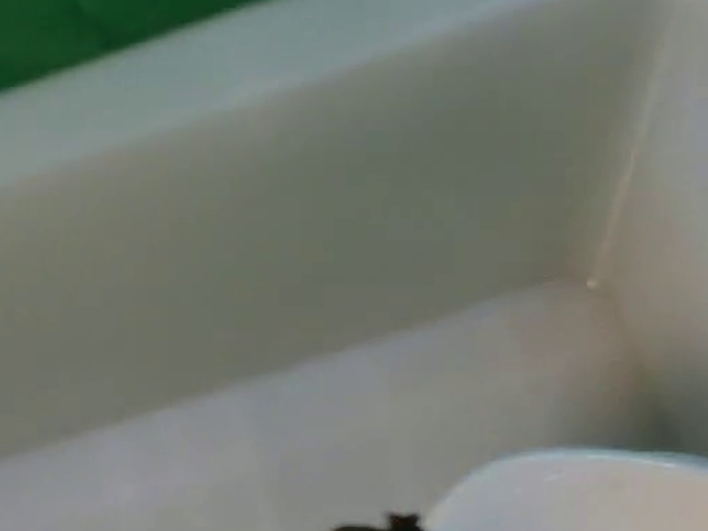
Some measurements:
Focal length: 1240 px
**Question:** I'm trying to tell which is farther from the camera, pixel (437,423) or pixel (95,185).
**Answer:** pixel (437,423)

**Question:** Depth to the large white tub located at (136,215), please. Answer in centimeters.
**Answer:** 34.1

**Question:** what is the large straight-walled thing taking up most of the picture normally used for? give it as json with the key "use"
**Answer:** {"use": "holding things"}

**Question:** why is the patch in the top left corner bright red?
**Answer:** it isn't red, the patch in the top left corner is green.

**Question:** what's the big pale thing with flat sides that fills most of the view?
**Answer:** a tub or bin, seen from inside

